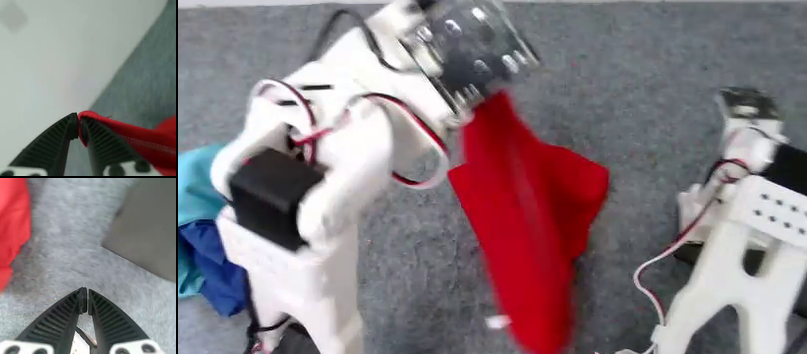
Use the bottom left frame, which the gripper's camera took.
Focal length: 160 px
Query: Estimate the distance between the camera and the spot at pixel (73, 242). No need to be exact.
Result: around 225mm
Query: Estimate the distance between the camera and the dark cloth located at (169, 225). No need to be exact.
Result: around 207mm
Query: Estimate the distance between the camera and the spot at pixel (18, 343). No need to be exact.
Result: around 76mm
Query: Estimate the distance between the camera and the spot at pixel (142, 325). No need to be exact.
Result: around 269mm
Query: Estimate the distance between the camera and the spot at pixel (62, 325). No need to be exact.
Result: around 94mm
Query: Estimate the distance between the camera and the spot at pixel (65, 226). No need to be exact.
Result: around 219mm
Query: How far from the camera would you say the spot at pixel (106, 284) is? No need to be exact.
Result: around 245mm
